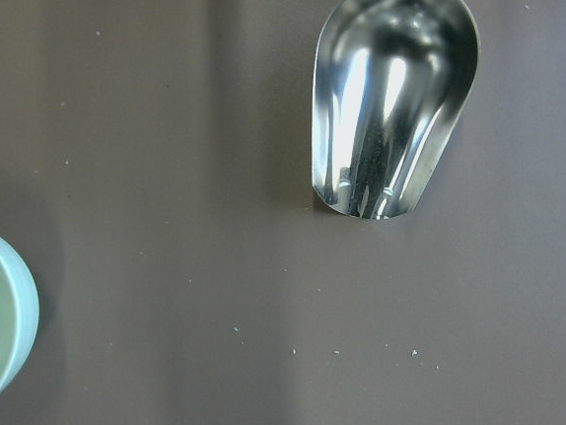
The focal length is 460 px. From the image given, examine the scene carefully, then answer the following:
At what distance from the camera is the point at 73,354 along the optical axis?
0.327 meters

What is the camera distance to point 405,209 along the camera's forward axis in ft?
0.966

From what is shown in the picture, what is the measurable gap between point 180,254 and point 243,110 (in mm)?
111

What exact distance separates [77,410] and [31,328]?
0.249ft

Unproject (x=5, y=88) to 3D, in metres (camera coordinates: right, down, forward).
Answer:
(-0.204, -0.091, 0.337)

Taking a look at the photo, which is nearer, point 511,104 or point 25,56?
point 511,104

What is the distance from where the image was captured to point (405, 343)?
30.7 cm

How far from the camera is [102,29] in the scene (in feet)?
1.093

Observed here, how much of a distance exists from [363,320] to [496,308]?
8.9 centimetres

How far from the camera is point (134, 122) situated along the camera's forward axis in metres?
0.328

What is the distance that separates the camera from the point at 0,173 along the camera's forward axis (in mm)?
336

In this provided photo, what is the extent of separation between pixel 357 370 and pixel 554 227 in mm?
163

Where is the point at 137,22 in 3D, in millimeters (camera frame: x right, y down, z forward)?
(-105, -137, 331)

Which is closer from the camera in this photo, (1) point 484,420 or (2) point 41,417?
(1) point 484,420

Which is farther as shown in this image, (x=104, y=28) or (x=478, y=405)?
(x=104, y=28)

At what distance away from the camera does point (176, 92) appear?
32.7cm

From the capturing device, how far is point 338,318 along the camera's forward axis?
312mm

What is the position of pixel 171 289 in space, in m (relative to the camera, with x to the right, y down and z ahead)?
(-0.079, 0.054, 0.322)

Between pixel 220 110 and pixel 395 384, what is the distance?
224mm

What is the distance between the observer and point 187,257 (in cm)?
32.2

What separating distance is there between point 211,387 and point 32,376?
13.1cm
